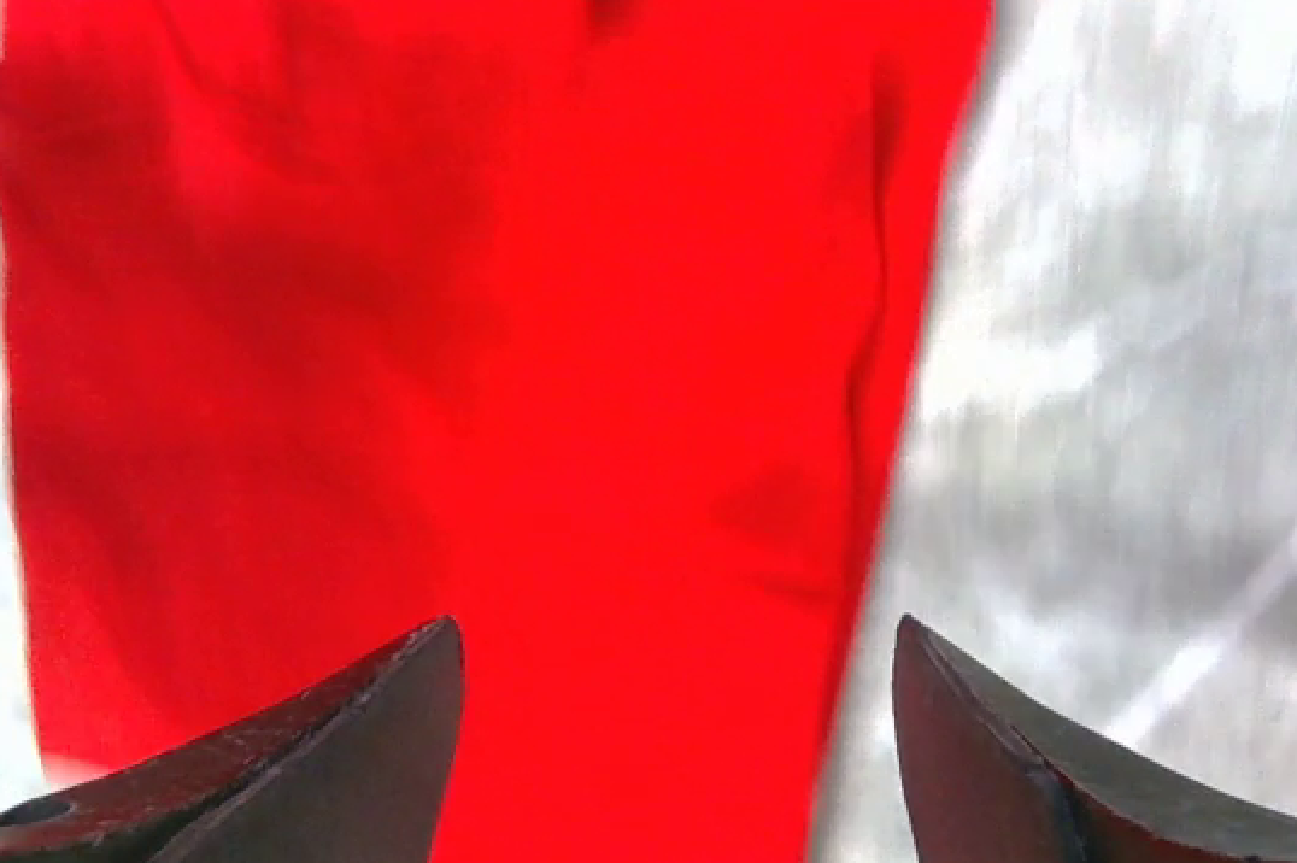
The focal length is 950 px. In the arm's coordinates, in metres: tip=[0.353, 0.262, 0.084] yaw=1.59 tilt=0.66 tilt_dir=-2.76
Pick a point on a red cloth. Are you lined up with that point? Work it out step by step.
Red cloth: pixel (480, 290)
Where the gripper would land if lowered vertically: (762, 536)
Gap right in the picture ≈ -0.063 m
Gap up in the picture ≈ 0.052 m
Picture right, in the arm's axes = (cos(yaw), sin(yaw)) = (cos(1.59), sin(1.59)) = (-0.019, 1.000)
Picture up, in the arm's axes = (-sin(yaw), cos(yaw)) = (-1.000, -0.019)
Move = gap right · picture right + gap up · picture up = -0.063 · (-0.019, 1.000) + 0.052 · (-1.000, -0.019) = (-0.051, -0.064) m
Goal = tip + move = (0.353, 0.262) + (-0.051, -0.064) = (0.302, 0.198) m
Distance to move = √((-0.051)² + (-0.064)²) = 0.082 m
Lined up (within 0.02 m)? 0.082 ≥ 0.02, so no
